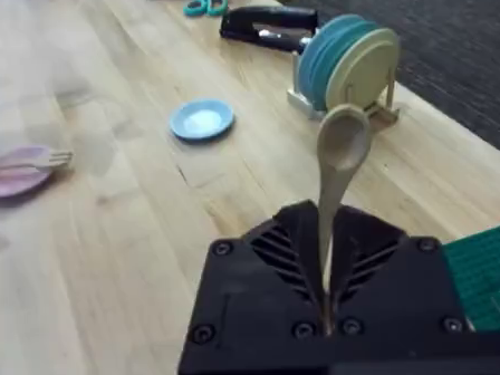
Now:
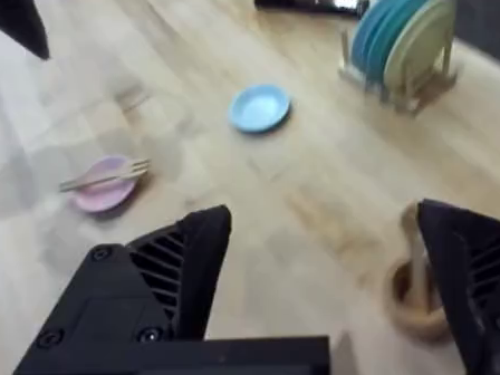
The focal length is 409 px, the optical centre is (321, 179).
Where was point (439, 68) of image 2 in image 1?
[382, 103]
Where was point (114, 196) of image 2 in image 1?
[21, 184]
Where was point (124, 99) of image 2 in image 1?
[66, 98]
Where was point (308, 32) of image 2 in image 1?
[266, 64]
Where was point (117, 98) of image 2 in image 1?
[59, 96]
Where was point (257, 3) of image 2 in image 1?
[222, 34]
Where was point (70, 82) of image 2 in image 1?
[16, 75]
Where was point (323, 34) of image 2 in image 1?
[279, 65]
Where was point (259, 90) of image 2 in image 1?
[205, 104]
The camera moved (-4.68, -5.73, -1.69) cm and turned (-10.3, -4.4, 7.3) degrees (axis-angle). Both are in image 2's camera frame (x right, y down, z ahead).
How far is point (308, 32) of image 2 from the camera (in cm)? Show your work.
In image 1: (266, 64)
Lens distortion: small
Corrected for the turn = (266, 64) rotated by (10.3, 4.4, -7.3) degrees = (275, -12)
Disparity in y = -12 − 32 = -44 px
Pixels from centre = -12 − 179 = -191 px
Depth = (focal length × move down − pixels from centre × move ahead) / disparity = (409 × (-5.73) − (-191) × (-1.69)) / (-44) = (-2343.57 − 322.79) / (-44) = -2666.36 / (-44) = 60.6 cm
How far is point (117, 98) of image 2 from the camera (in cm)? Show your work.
In image 1: (59, 96)
Lens distortion: small
Corrected for the turn = (59, 96) rotated by (10.3, 4.4, -7.3) degrees = (78, 55)
Disparity in y = 55 − 98 = -43 px
Pixels from centre = 55 − 179 = -124 px
Depth = (focal length × move down − pixels from centre × move ahead) / disparity = (409 × (-5.73) − (-124) × (-1.69)) / (-43) = (-2343.57 − 209.56) / (-43) = -2553.13 / (-43) = 59.4 cm
